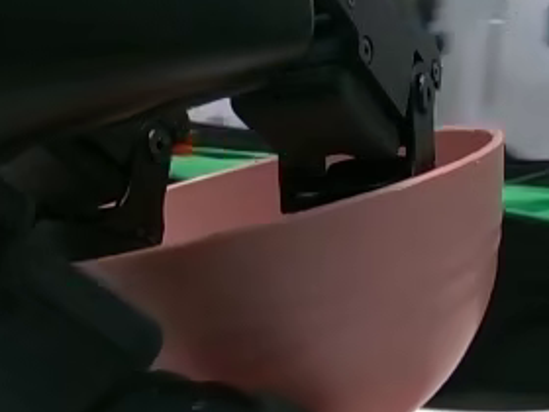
Q1. Is the surface at (4, 385) more in the foreground than the held bowl located at (357, 285)? Return a boolean.
A1. True

Q2. Which has the larger distance to the camera, the surface at (14, 328) or the surface at (426, 310)?
A2. surface at (426, 310)

Q3. Range to the surface at (542, 167)? Report lengths in centimetres. Leave out the unit.
A3. 114.3

Q4. For this image, determine the depth of the surface at (338, 285). Report lengths in centimetres. Leave out the unit.
A4. 12.3

